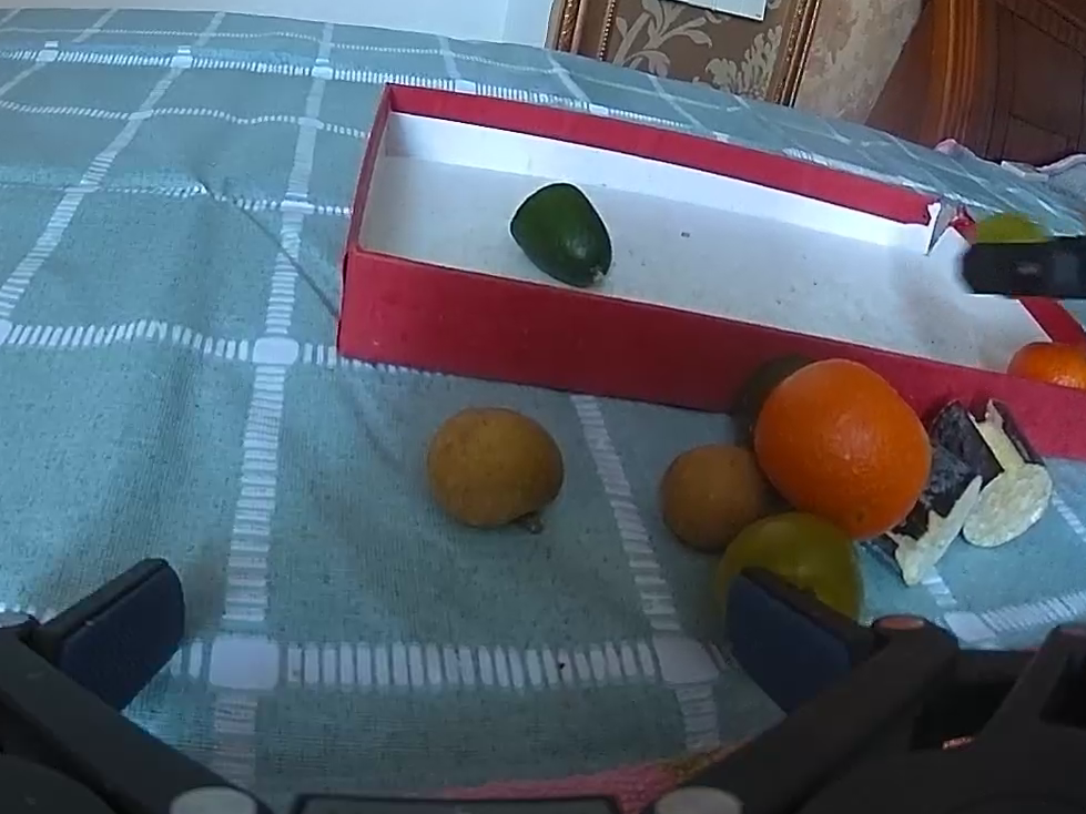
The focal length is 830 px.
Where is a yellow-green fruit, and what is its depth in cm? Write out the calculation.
Position in the image: (494, 467)
Opposite edges: (427, 467), (562, 467)
Apparent size = 562 - 427 = 135 px
True size ≈ 3.0 cm
Distance from the camera = focal length × true size / apparent size = 830 × 3.0 / 135 = 18.4 cm
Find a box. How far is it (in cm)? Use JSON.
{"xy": [747, 257], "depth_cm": 35.0}
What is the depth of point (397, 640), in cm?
15.7
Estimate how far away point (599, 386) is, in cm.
23.8
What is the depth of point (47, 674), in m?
0.080
